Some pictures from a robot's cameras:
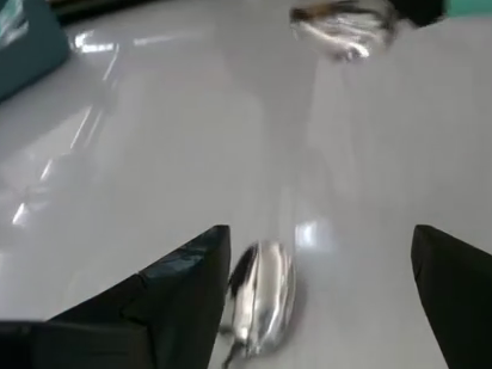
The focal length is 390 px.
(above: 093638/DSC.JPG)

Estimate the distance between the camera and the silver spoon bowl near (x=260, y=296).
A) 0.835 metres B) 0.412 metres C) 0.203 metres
C
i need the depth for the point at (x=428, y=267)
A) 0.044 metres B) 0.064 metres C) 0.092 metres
C
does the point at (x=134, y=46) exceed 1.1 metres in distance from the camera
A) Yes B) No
B
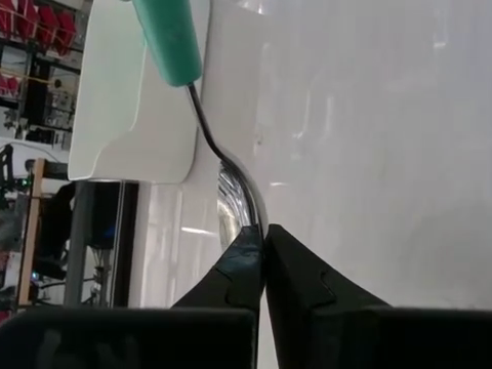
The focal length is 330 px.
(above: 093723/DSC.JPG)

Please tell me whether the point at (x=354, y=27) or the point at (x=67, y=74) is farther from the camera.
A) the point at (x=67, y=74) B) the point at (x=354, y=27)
A
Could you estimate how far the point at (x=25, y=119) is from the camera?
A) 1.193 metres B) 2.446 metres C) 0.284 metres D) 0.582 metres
B
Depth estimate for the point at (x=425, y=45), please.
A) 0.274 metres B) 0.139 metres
B
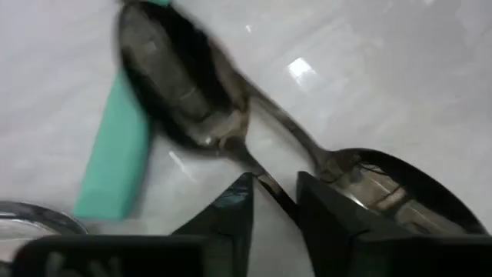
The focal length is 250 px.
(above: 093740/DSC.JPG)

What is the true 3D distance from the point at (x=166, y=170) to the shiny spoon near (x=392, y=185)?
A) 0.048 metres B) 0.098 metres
B
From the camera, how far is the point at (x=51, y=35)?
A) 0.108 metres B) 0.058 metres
A
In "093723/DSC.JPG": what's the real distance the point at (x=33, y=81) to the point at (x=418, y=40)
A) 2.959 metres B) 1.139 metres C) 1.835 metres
A
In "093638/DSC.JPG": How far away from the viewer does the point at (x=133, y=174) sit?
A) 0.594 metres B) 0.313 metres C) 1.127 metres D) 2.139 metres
B
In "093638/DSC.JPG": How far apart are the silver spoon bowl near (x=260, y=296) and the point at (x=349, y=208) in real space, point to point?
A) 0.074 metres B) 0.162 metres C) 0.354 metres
A
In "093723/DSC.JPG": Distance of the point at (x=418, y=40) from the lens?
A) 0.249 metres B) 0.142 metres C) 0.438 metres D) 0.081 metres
B
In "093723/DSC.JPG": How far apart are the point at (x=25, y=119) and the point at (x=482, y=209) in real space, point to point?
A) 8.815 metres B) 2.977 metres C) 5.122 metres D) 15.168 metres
B
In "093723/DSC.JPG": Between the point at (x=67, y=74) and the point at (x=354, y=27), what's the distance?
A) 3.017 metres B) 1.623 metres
A
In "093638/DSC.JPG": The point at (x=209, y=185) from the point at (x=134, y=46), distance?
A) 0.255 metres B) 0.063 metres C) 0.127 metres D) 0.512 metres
A
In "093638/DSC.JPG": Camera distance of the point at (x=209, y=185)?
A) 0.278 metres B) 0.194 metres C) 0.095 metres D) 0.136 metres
A
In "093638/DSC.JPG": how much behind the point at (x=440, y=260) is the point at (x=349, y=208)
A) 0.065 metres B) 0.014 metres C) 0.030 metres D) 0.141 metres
D
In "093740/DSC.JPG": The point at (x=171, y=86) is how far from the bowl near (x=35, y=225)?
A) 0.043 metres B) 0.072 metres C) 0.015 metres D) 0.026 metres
B
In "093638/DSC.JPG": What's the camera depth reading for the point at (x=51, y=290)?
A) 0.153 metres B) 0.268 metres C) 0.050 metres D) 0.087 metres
B
